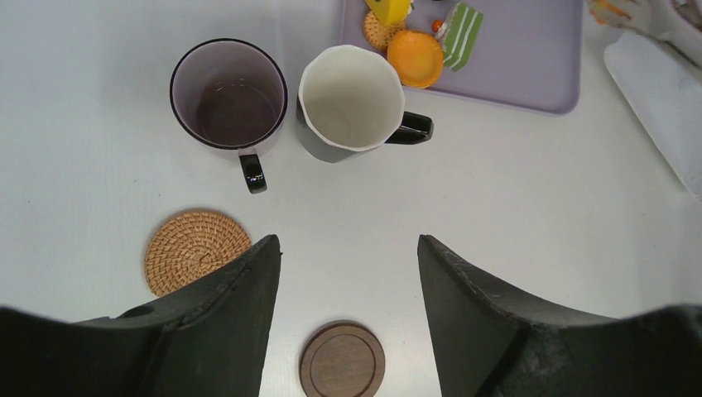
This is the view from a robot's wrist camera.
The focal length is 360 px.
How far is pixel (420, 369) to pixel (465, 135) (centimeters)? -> Roughly 26.9 cm.
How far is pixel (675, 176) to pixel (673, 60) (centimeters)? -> Roughly 15.9 cm.
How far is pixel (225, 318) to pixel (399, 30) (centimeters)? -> Roughly 37.9 cm.
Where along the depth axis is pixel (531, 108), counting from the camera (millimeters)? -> The camera is 433 mm from pixel (531, 108).
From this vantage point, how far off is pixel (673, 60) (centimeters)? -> About 48.3 cm from the camera.
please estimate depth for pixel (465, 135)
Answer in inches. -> Somewhere near 16.4 in.
